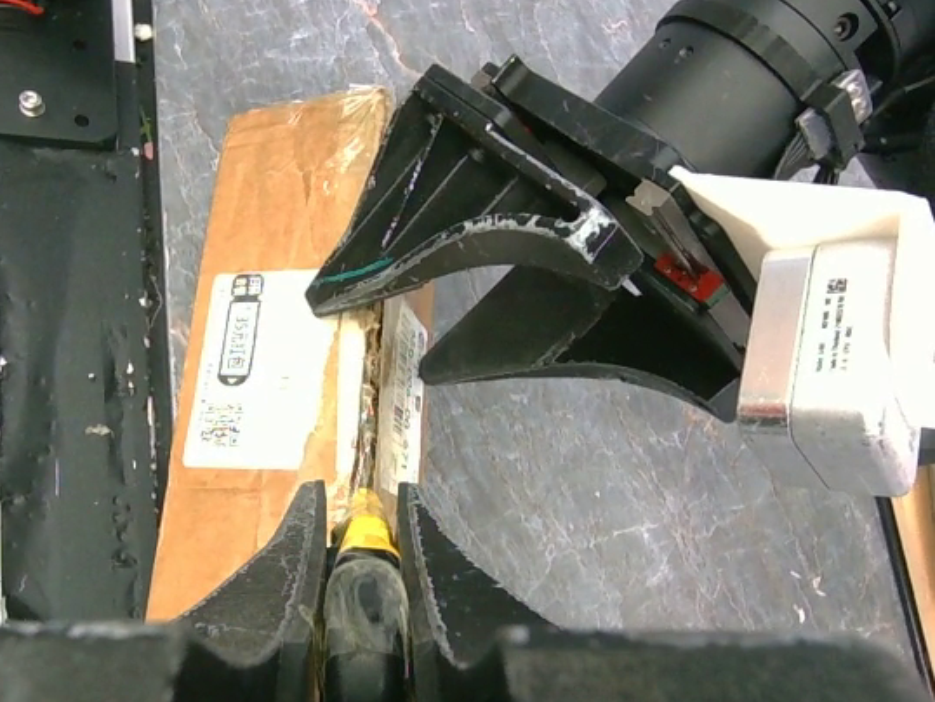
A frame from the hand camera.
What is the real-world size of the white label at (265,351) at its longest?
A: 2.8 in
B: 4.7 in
A
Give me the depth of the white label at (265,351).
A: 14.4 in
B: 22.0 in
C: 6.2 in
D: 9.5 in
D
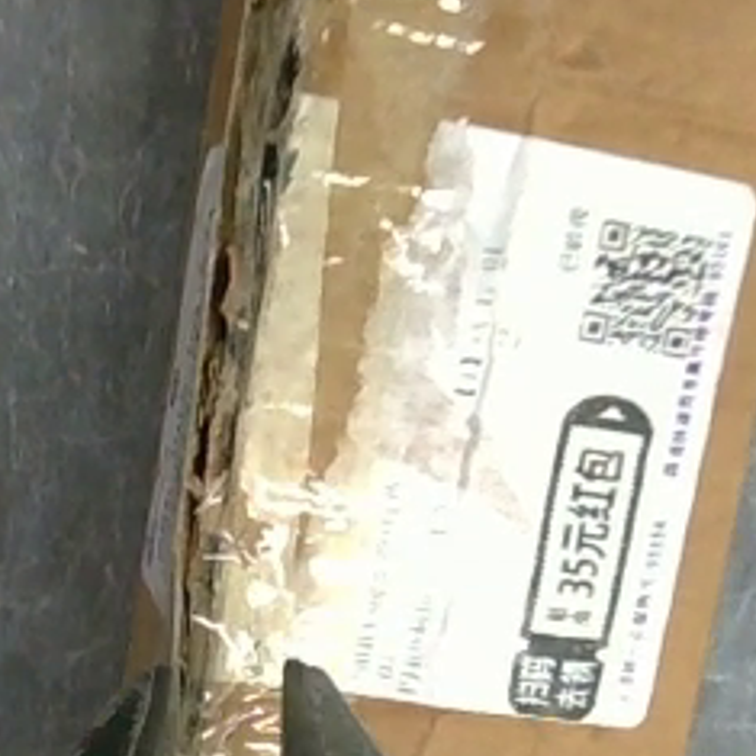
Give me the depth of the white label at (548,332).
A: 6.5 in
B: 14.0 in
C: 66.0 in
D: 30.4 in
A
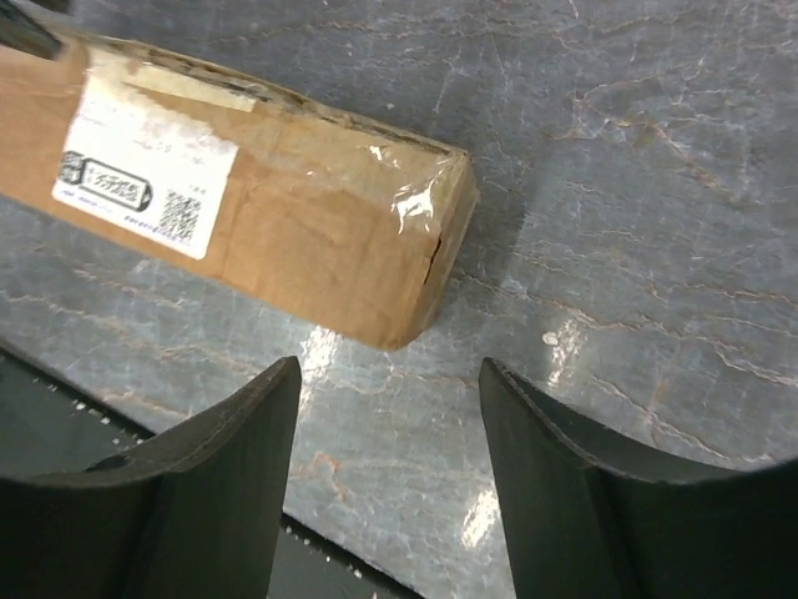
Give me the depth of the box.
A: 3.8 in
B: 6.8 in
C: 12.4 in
B
